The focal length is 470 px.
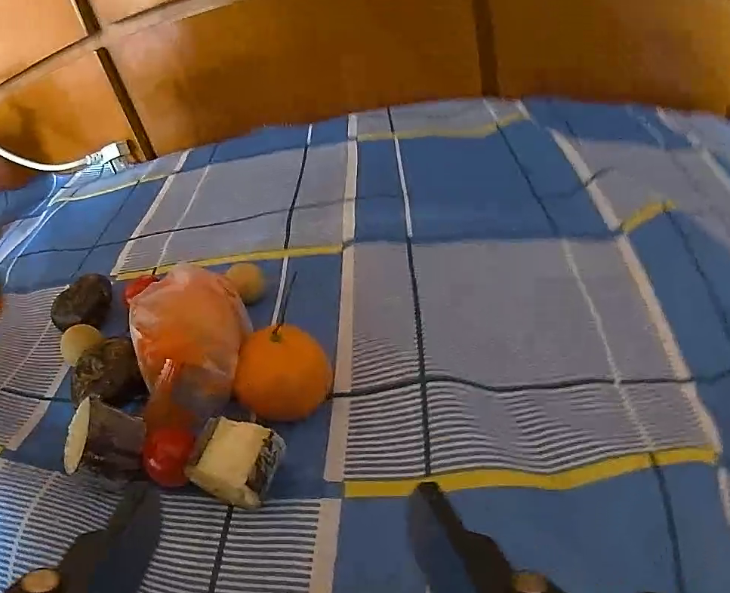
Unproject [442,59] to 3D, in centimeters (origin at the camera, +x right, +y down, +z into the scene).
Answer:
(8.7, -24.5, 43.3)

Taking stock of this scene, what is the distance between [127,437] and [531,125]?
1.218 ft

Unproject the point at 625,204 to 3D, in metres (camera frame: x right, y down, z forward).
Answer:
(0.169, -0.064, 0.263)

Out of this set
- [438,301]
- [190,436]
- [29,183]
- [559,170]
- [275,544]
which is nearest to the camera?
[275,544]

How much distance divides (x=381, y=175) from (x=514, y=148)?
113 millimetres

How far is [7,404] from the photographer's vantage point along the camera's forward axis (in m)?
0.212

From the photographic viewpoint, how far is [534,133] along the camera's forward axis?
0.350 m

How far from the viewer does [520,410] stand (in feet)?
0.599

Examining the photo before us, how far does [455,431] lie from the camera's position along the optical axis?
0.179 m

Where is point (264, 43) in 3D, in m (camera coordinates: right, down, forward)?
(-0.089, -0.262, 0.416)

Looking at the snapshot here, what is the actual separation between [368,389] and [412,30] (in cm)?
37.9

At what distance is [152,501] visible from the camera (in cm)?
9.1

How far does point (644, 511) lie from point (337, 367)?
0.149 m

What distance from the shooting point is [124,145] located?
0.464m

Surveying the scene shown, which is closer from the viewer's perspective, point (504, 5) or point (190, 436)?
point (190, 436)

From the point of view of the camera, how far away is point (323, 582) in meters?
0.137

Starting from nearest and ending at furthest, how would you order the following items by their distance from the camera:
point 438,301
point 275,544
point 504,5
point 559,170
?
point 275,544 → point 438,301 → point 559,170 → point 504,5

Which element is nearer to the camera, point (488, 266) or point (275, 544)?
point (275, 544)

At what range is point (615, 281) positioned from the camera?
23.5cm

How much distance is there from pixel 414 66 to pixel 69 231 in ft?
1.234

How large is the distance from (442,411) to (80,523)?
163mm

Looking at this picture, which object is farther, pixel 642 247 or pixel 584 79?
pixel 584 79

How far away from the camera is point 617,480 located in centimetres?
14.9
